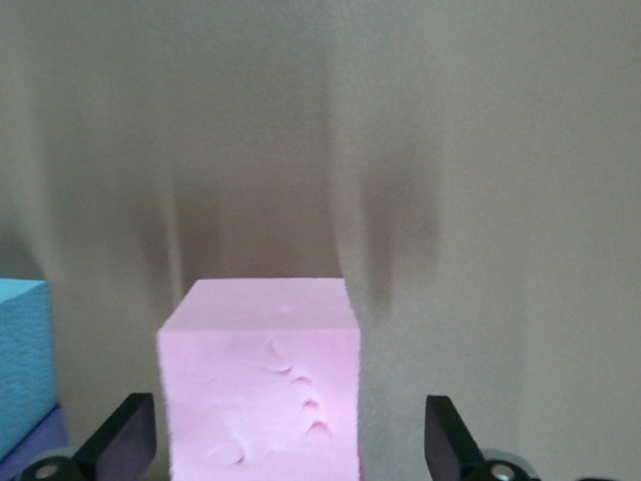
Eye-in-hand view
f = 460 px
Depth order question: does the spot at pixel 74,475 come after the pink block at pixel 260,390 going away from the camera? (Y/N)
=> N
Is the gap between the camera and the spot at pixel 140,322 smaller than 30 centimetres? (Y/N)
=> Y
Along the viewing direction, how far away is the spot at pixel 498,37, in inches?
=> 7.1 inches.
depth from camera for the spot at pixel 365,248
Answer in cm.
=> I'd say 19.4 centimetres.
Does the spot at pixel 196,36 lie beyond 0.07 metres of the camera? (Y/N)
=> Y
